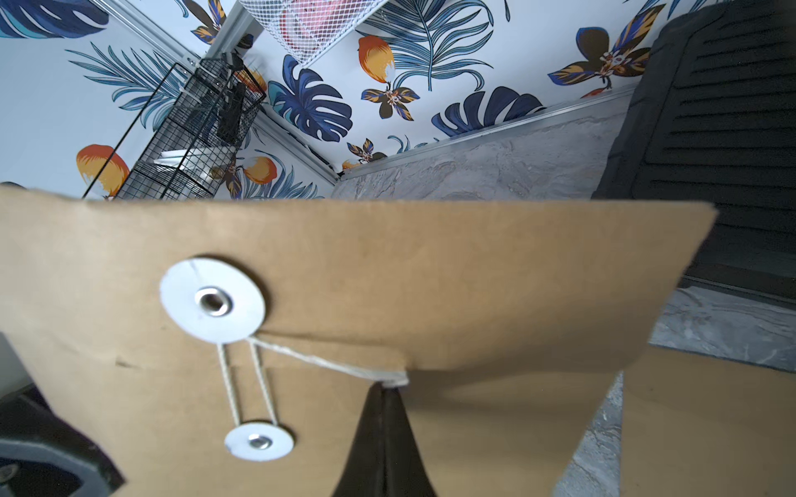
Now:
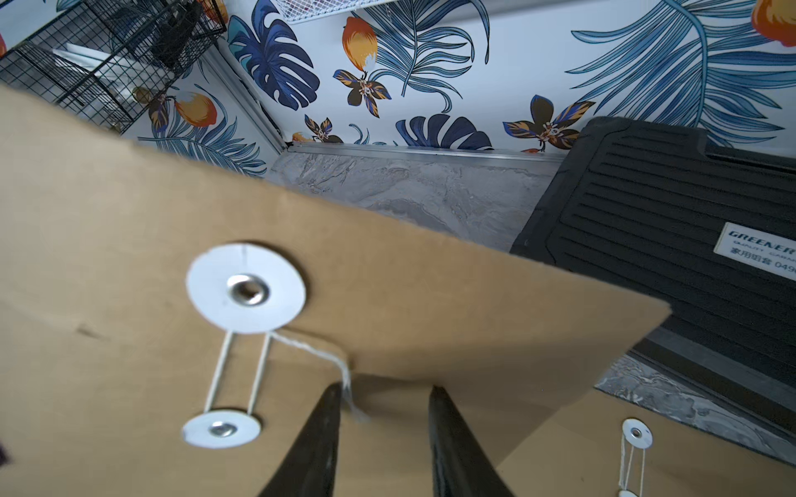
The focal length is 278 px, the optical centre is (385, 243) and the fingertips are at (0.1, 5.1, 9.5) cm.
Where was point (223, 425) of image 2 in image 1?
[259, 438]
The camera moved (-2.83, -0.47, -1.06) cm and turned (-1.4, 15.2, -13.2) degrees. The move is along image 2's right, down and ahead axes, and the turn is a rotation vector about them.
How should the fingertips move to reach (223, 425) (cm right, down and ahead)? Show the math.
Match in image 1: (259, 438)
Lens distortion: small
With the camera's turn undone = (259, 438) rotated by (1.4, -15.2, 13.2) degrees = (106, 417)
Parallax in x = 106 − 223 = -117 px
Pixels from centre = 106 − 385 = -279 px
Depth = (focal length × move right − pixels from centre × move ahead) ÷ parallax = (278 × (-2.83) − (-279) × (-1.06)) ÷ (-117) = (-786.74 − 295.74) ÷ (-117) = -1082.48 ÷ (-117) = 9.3 cm
Right of the camera ≈ -5.4 cm
Down from the camera ≈ 5.7 cm
From the fingertips = (right, down, depth) − fingertips = (-5.4, 5.7, 9.3) − (0.1, 5.1, 9.5) = (-5.5, 0.6, -0.2) cm
Between the fingers? no
